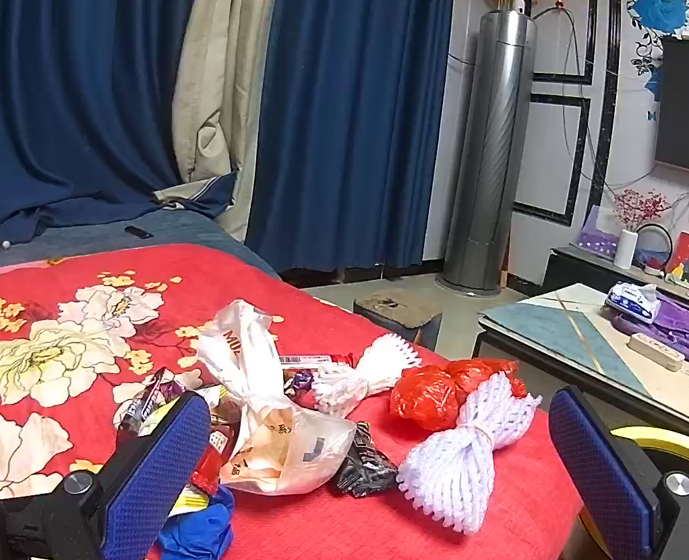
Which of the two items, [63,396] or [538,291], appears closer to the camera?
[63,396]

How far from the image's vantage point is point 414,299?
1.604 m

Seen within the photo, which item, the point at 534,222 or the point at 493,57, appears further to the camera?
the point at 534,222

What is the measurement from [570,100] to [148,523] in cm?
272.9

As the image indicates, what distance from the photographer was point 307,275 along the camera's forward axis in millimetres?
2280

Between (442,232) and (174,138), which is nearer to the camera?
(174,138)

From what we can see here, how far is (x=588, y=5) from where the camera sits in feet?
6.056

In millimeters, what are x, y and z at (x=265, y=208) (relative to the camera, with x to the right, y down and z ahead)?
(-377, -339, 1946)

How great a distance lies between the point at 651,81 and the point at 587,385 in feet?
6.590

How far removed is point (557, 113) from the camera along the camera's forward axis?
218.5 centimetres

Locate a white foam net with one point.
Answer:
(460,463)

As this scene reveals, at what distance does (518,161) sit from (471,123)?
36.8cm

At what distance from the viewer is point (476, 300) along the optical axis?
7.787ft

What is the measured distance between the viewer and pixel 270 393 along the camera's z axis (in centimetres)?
28.5

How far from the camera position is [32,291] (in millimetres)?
440

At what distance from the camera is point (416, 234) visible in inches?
97.19

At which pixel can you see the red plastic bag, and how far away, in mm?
(429,392), 299 mm

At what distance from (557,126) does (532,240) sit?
757 millimetres

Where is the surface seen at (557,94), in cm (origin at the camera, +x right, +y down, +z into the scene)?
(130.6, -116.7, 216.0)
